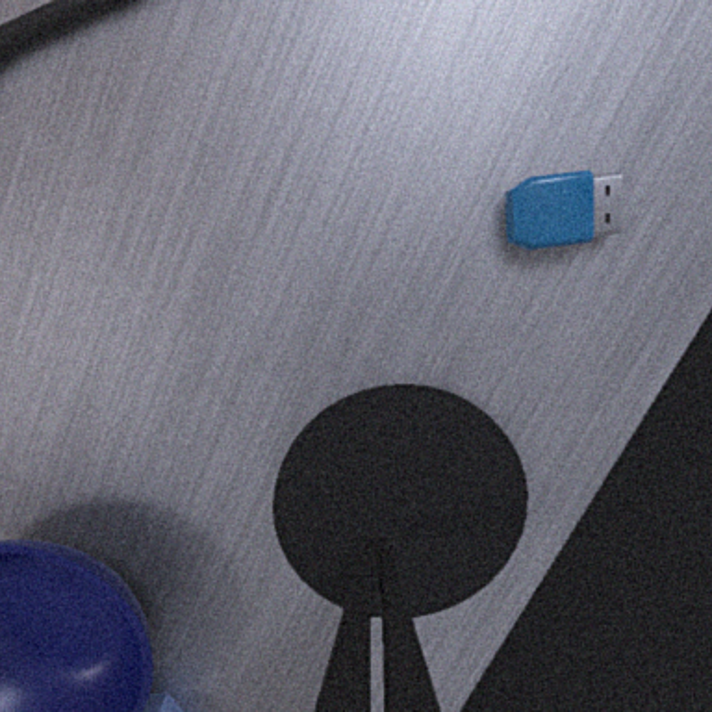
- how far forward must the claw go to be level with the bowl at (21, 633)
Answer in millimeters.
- 6 millimeters
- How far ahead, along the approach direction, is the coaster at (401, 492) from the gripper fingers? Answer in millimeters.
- 9 millimeters
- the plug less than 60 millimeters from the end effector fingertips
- no
